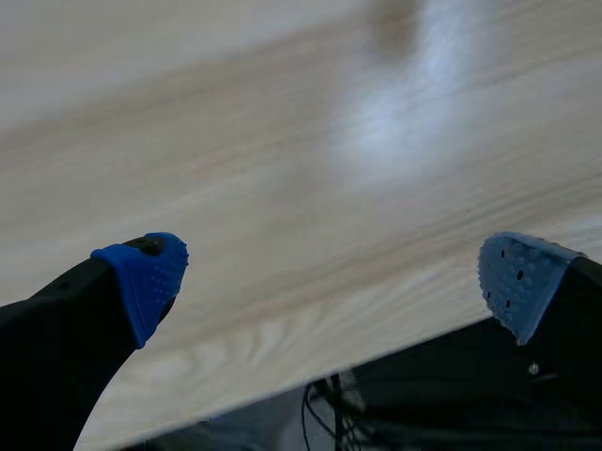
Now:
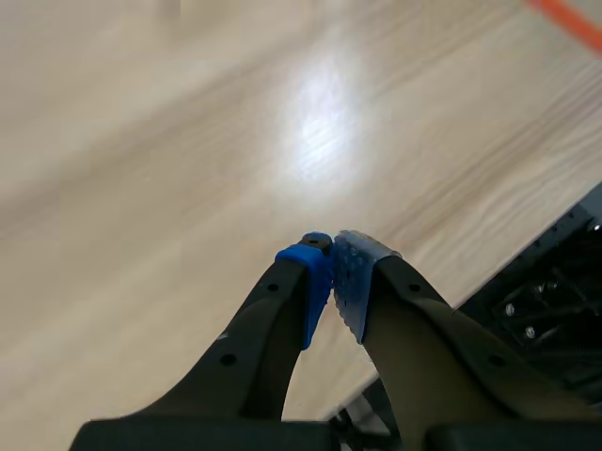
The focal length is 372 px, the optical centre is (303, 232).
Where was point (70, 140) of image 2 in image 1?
[143, 61]
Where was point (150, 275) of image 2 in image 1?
[180, 210]
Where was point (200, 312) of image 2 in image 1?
[213, 257]
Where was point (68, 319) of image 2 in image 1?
[103, 227]
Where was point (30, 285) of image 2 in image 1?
[80, 187]
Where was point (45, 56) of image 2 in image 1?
out of view
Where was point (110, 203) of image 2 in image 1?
[163, 132]
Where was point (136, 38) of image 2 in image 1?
out of view
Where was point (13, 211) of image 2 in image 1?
[81, 116]
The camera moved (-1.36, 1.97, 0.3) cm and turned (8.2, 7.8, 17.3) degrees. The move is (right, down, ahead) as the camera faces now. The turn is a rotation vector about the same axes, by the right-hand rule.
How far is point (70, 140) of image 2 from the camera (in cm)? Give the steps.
Same point in image 1: (143, 61)
Lens distortion: small
With the camera's turn undone = (143, 61) rotated by (-8.2, -7.8, -17.3) degrees = (50, 174)
Shift in y = 174 - 140 = 34 px
Pixels from centre = 174 - 232 = -58 px
Depth = (focal length · move down - pixels from centre · move ahead) / shift = (372 · 1.97 - (-58) · 0.3) / 34 = (732.84 - (-17.4)) / 34 = 750.24 / 34 = 22.1 cm
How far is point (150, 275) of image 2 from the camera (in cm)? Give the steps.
Same point in image 1: (180, 210)
Lens distortion: small
With the camera's turn undone = (180, 210) rotated by (-8.2, -7.8, -17.3) degrees = (127, 311)
Shift in y = 311 - 275 = 36 px
Pixels from centre = 311 - 232 = 79 px
Depth = (focal length · move down - pixels from centre · move ahead) / shift = (372 · 1.97 - 79 · 0.3) / 36 = (732.84 - 23.7) / 36 = 709.14 / 36 = 19.7 cm
